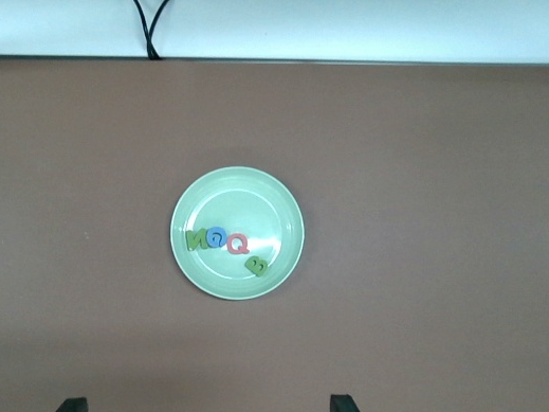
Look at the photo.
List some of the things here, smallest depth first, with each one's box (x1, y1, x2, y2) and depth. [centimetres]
1. green letter: [244, 256, 269, 276]; 62.2 cm
2. blue letter: [206, 227, 227, 248]; 62.4 cm
3. green letter: [186, 229, 208, 251]; 62.4 cm
4. green plate: [170, 166, 305, 300]; 63.0 cm

